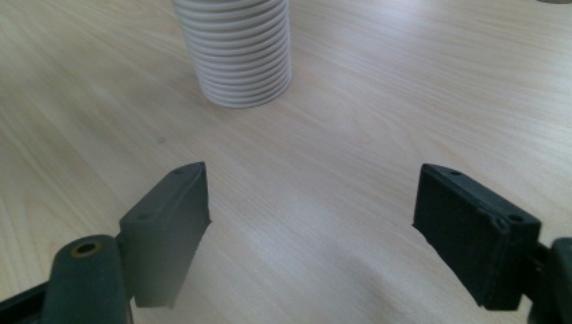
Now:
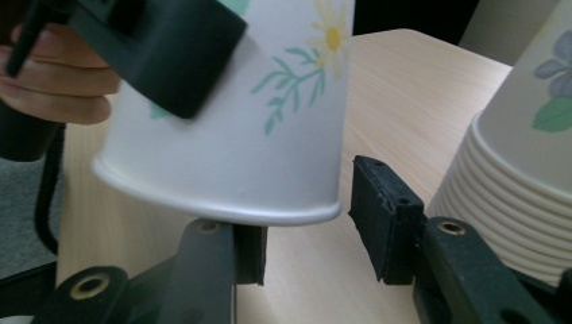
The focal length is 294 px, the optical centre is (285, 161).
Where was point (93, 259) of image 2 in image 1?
out of view
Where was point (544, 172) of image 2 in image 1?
out of view
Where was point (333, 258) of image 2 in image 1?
[135, 104]
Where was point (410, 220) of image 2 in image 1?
on the gripper
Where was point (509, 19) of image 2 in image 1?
out of view
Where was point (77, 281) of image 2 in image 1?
on the gripper
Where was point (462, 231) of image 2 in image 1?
on the gripper
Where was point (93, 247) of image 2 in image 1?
out of view
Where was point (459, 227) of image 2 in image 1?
on the gripper
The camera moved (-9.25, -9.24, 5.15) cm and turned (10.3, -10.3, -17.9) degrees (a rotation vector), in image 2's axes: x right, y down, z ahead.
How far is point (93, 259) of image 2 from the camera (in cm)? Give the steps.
Same point in image 1: out of view, so can't triangulate
Estimated depth: about 19.0 cm
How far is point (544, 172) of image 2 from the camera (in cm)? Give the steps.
Same point in image 1: out of view, so can't triangulate
Estimated depth: about 10.6 cm
